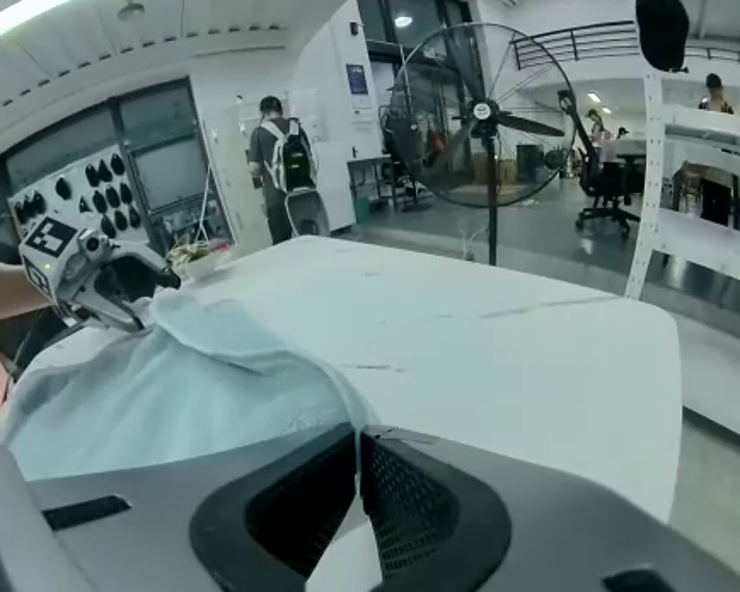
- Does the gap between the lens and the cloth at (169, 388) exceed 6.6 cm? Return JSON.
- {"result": true}
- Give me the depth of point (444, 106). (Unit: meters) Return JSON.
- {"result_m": 4.209}
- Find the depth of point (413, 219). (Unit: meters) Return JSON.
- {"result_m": 2.892}
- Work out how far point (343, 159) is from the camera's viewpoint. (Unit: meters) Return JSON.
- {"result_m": 2.799}
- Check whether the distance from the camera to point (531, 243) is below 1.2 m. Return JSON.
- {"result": false}
